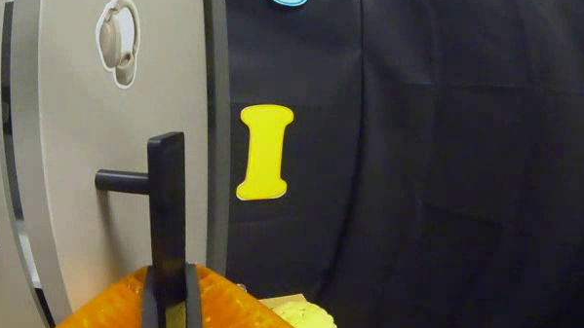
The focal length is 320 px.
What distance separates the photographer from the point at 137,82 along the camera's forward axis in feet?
0.485

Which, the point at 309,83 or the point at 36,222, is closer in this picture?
the point at 36,222

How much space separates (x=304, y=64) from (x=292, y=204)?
1.725 ft

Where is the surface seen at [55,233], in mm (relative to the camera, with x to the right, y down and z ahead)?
(-79, 31, 84)

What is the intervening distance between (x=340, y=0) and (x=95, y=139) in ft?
3.786

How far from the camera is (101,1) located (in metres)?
0.101

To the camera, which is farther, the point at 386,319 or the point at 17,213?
the point at 386,319

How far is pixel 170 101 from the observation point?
20.2 cm

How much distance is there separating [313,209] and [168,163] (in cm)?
104.1

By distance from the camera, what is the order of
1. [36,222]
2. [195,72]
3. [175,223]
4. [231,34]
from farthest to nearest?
[231,34] > [195,72] > [175,223] > [36,222]

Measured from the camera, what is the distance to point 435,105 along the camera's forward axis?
2.992 ft

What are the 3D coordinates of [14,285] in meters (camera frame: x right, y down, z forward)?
(-0.363, 0.225, 0.285)

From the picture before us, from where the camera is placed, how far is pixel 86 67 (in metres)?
0.097

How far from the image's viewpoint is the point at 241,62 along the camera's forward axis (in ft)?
2.873

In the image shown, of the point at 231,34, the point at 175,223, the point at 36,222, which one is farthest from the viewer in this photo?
the point at 231,34

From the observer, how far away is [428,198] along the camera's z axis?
3.115 feet

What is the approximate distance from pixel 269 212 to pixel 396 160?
473 millimetres

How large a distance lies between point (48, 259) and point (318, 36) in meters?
1.062

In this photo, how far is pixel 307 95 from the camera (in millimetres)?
1007

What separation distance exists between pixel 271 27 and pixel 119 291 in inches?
37.99

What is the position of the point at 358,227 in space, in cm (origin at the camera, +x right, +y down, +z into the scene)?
(26.7, 26.9, 116.7)

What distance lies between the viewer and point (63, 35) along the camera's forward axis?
8.0 centimetres

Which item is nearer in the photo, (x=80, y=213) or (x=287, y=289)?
(x=80, y=213)
